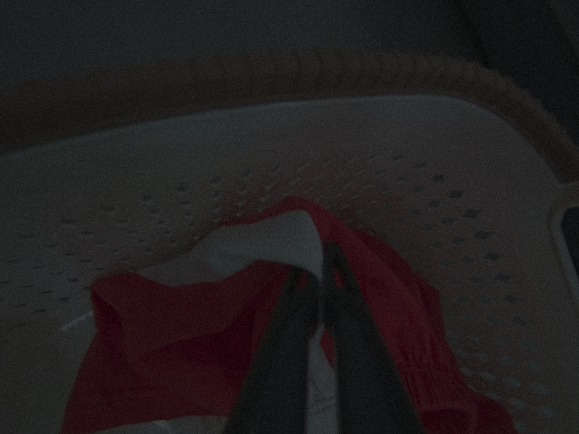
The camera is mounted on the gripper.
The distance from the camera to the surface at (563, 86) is 20.4 centimeters.
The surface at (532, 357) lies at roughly 13.4 centimeters from the camera.
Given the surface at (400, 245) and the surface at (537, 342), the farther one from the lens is the surface at (400, 245).
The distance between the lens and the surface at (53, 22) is 26.9 centimeters.
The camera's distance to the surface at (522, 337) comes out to 13.6 centimeters.
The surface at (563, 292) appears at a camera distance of 11.0 centimeters.
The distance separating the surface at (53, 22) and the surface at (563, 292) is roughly 41.1 centimeters.
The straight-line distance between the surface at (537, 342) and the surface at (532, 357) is 1.1 centimeters.
